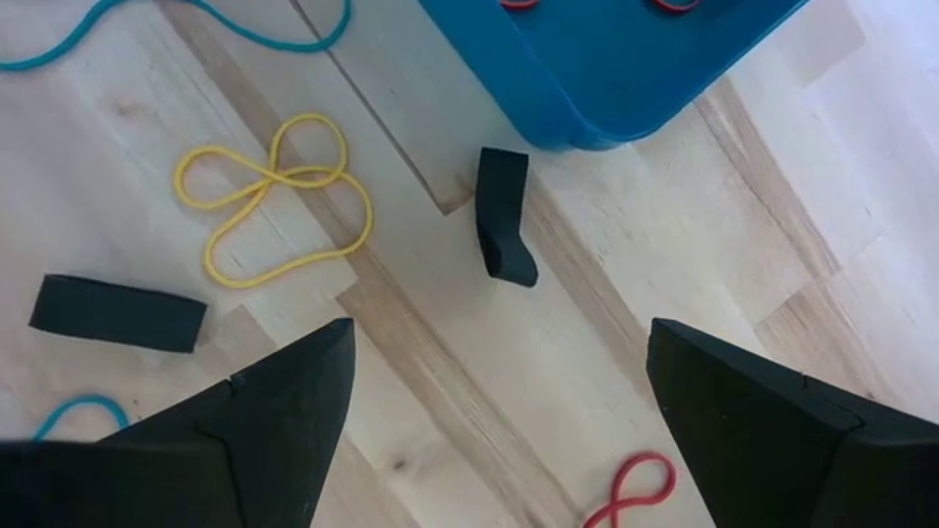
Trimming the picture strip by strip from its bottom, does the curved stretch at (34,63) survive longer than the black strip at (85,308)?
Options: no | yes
yes
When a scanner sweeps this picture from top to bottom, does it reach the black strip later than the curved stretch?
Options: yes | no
yes
